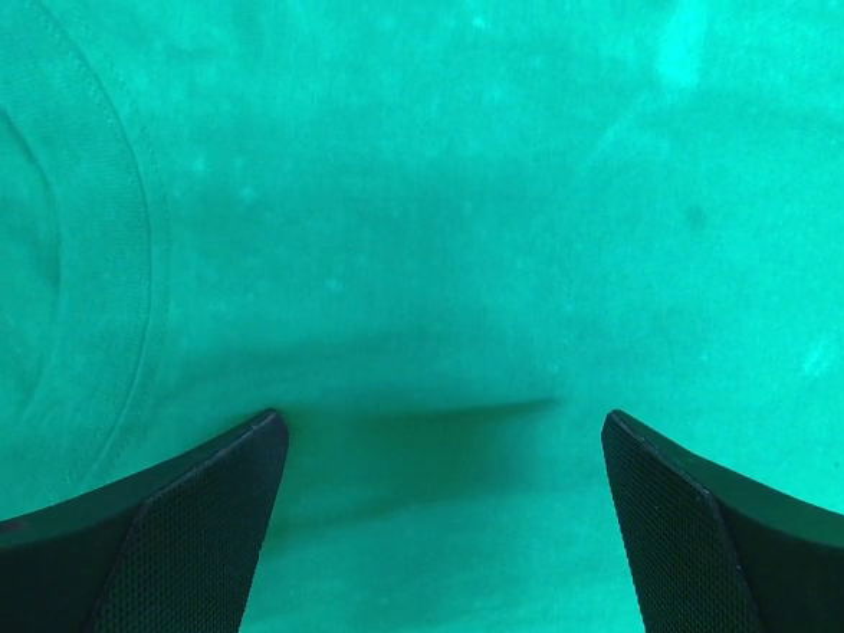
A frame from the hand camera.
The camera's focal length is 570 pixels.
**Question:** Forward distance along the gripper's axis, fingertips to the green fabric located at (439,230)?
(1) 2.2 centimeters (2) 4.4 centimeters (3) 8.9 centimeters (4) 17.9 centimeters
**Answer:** (2)

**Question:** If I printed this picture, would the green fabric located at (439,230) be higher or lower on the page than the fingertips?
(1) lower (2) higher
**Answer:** (2)

